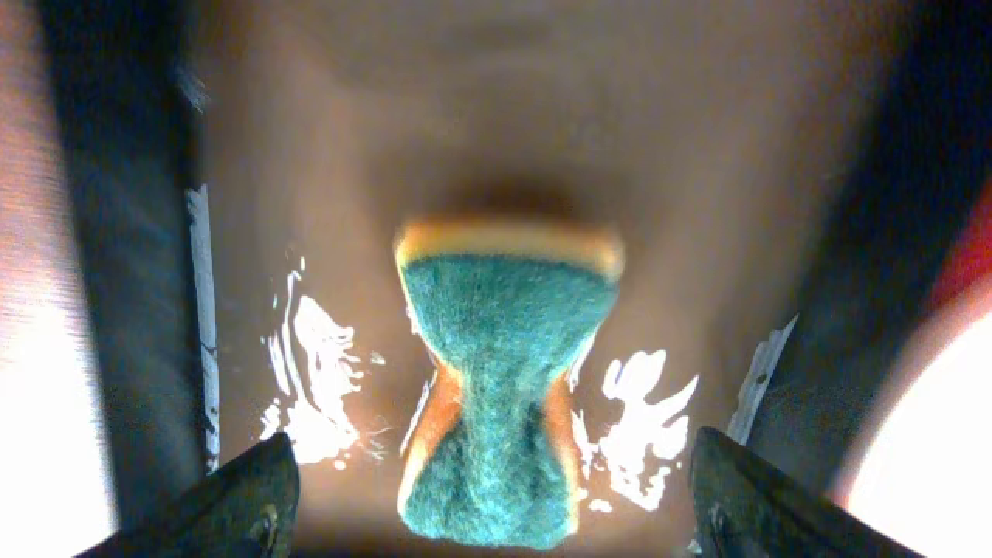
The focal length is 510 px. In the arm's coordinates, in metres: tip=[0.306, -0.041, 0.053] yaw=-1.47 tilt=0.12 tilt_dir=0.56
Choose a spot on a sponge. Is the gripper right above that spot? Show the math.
Sponge: at (507, 279)
Going straight down, the gripper lands at: (500, 370)
Offset right in the picture ~ 0.001 m
Offset up in the picture ~ 0.024 m
Picture right, in the arm's axes = (cos(yaw), sin(yaw)) = (cos(-1.47), sin(-1.47)) = (0.101, -0.995)
Picture up, in the arm's axes = (-sin(yaw), cos(yaw)) = (0.995, 0.101)
Move = offset right * picture right + offset up * picture up = 0.001 * (0.101, -0.995) + 0.024 * (0.995, 0.101) = (0.024, 0.001) m
Goal = tip + move = (0.306, -0.041) + (0.024, 0.001) = (0.330, -0.040) m
Length of the move = sqrt(0.024**2 + 0.001**2) = 0.024 m
Lined up (within 0.02 m)? 0.024 >= 0.02, so no
